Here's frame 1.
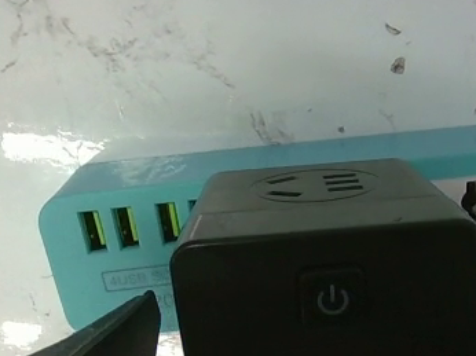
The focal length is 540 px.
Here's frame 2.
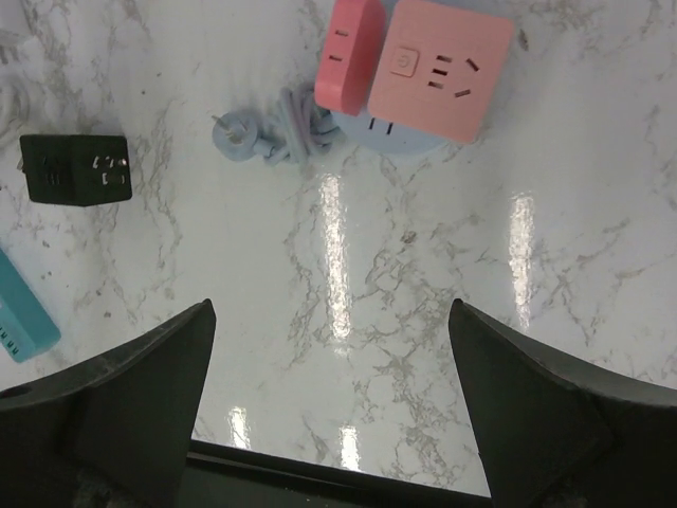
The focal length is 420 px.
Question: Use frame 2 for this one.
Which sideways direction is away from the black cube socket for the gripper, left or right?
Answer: right

